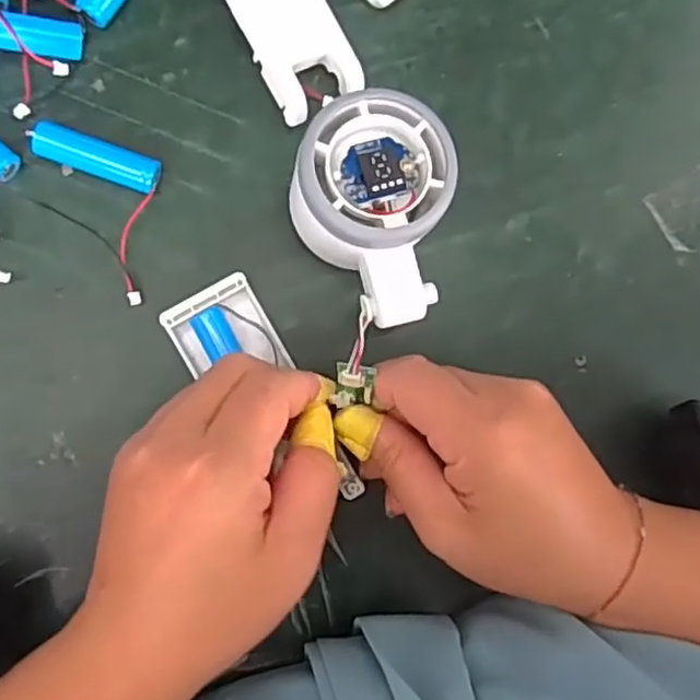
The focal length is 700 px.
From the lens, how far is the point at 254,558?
22.8cm

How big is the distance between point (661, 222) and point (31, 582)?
0.321 meters

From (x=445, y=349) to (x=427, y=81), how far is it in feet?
0.395

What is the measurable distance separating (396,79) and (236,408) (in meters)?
0.170

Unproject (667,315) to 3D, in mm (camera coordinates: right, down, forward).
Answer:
(146, -16, 328)

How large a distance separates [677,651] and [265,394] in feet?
0.577

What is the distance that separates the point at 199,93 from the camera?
300 millimetres

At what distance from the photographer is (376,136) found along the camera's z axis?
10.35 inches

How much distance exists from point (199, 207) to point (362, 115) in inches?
3.28

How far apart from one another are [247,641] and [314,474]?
2.36 inches

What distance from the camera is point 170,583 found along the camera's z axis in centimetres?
22.0

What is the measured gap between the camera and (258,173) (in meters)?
0.304

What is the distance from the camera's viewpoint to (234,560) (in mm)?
224

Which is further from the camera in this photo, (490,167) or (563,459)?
(490,167)

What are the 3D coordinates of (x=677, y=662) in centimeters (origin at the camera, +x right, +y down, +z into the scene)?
(11.5, 11.0, 25.3)

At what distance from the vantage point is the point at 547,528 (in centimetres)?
25.3

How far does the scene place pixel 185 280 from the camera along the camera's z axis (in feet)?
0.965

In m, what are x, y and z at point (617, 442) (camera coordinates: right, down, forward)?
(0.121, 0.042, 0.322)

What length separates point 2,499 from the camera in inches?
11.32
